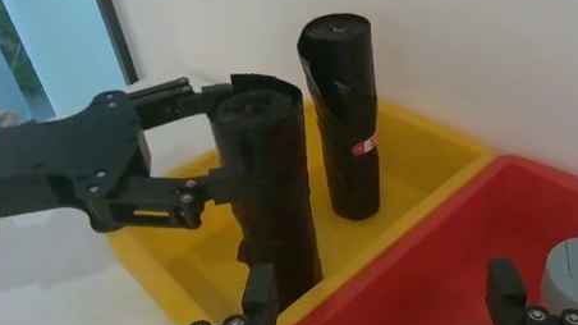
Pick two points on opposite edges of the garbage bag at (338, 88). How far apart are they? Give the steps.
Real span ~ 16.2 cm
Endpoints: (331, 14), (351, 219)
Span in pixels = sqrt((351 - 331)**2 + (219 - 14)**2) = 206 px
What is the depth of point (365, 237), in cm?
39.8
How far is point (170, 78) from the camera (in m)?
0.670
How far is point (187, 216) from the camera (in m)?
0.232
